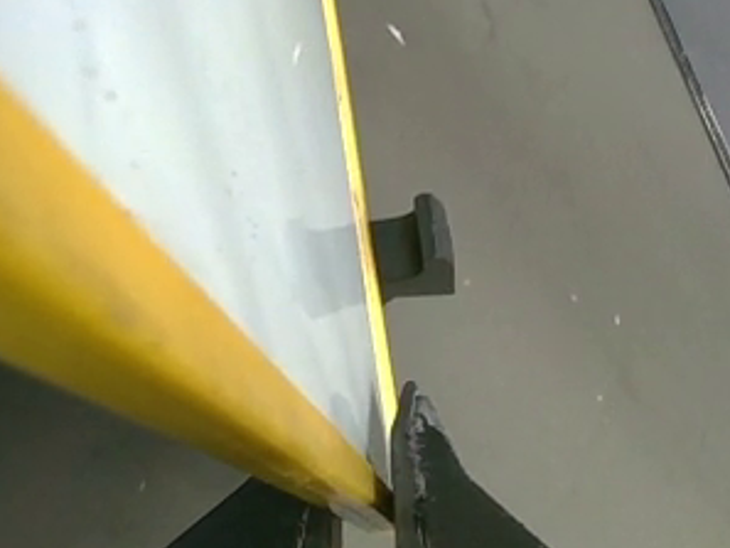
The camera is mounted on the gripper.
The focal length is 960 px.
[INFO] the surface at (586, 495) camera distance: 249 millimetres
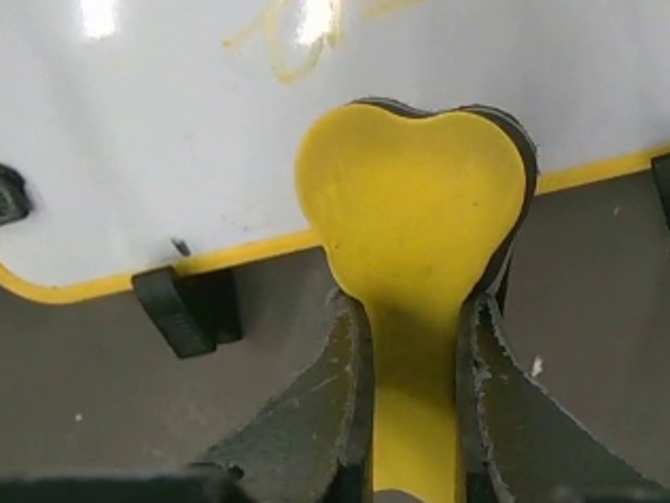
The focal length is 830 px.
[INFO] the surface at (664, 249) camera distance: 235 millimetres
